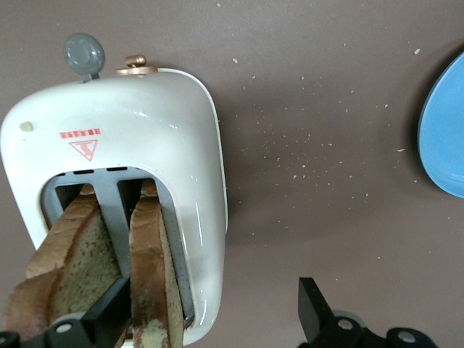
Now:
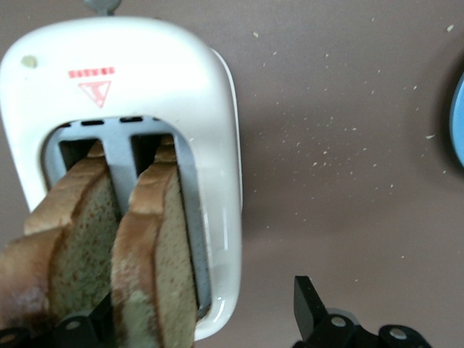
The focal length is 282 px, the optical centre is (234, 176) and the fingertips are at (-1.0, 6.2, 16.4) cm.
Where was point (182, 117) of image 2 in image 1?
[160, 168]
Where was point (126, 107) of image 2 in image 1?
[111, 160]
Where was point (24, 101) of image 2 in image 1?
[23, 157]
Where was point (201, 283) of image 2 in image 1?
[185, 298]
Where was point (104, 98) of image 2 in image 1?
[92, 154]
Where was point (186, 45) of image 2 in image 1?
[161, 108]
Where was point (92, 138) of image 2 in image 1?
[84, 183]
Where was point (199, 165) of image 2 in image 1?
[178, 205]
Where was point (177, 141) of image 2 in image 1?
[158, 184]
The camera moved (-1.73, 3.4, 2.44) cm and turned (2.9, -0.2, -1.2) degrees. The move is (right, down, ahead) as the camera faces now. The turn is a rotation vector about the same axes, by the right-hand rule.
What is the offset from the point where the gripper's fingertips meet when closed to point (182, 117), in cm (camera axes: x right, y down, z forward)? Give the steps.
Same point in image 1: (160, 168)
Lens distortion: small
With the camera's turn undone = (160, 168) rotated by (-2.9, 0.2, 1.2) degrees = (161, 181)
Shift in y = 181 - 117 = 64 px
Pixels from centre = 181 - 176 = 5 px
Depth = (focal length × move down - pixels from centre × move ahead) / shift = (282 × 3.4 - 5 × 2.44) / 64 = (958.8 - 12.2) / 64 = 946.6 / 64 = 14.8 cm
Right of the camera = (x - centre x) × depth / focal length = (182 - 234) × 14.8 / 282 = -2.7 cm
Down from the camera = (y - centre y) × depth / focal length = (117 - 176) × 14.8 / 282 = -3.1 cm
Offset = (right, down, depth) - fingertips = (-2.7, -3.1, 14.8) - (-1.0, 6.2, 16.4) = (-1.7, -9.3, -1.6) cm
Between the fingers? no
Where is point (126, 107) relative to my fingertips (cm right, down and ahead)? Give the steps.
Same point in image 1: (111, 160)
Lens distortion: small
With the camera's turn undone = (111, 160) rotated by (-2.9, 0.2, 1.2) degrees = (113, 172)
Shift in y = 172 - 107 = 65 px
Pixels from centre = 172 - 176 = -4 px
Depth = (focal length × move down - pixels from centre × move ahead) / shift = (282 × 3.4 - (-4) × 2.44) / 65 = (958.8 - (-9.76)) / 65 = 968.56 / 65 = 14.9 cm
Right of the camera = (x - centre x) × depth / focal length = (126 - 234) × 14.9 / 282 = -5.7 cm
Down from the camera = (y - centre y) × depth / focal length = (107 - 176) × 14.9 / 282 = -3.6 cm
Offset = (right, down, depth) - fingertips = (-5.7, -3.6, 14.9) - (-1.0, 6.2, 16.4) = (-4.7, -9.8, -1.5) cm
Between the fingers? no
